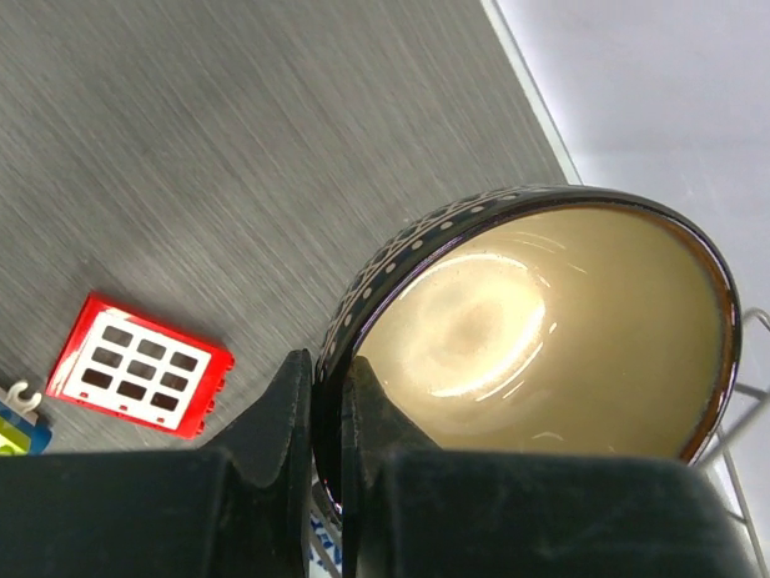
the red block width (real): 6.3 cm
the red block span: 9.9 cm
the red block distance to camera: 33.4 cm
